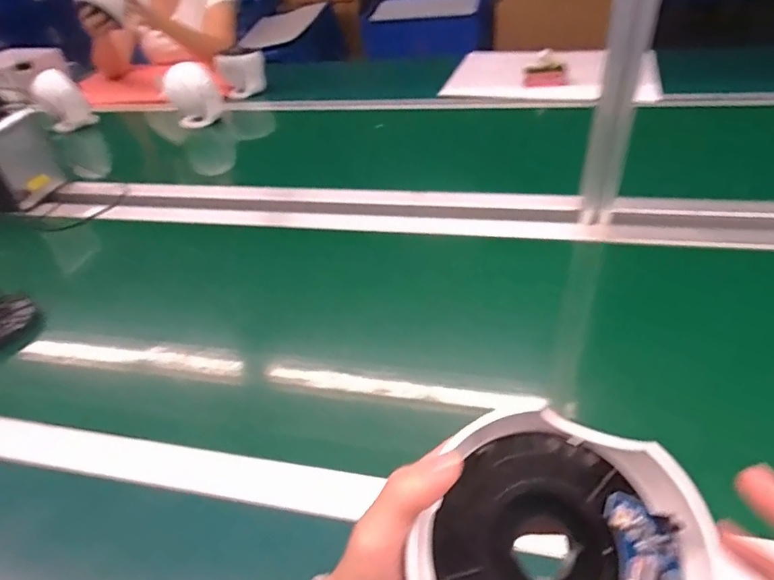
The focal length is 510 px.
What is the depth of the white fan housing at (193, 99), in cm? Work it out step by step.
Opposite edges: (177, 63), (209, 126)
True size ≈ 17.0 cm
Size in the image = √((209 - 177)² + (126 - 63)²) = 71 px
Distance from the camera = focal length × true size / size in the image = 510 × 17.0 / 71 = 122.1 cm
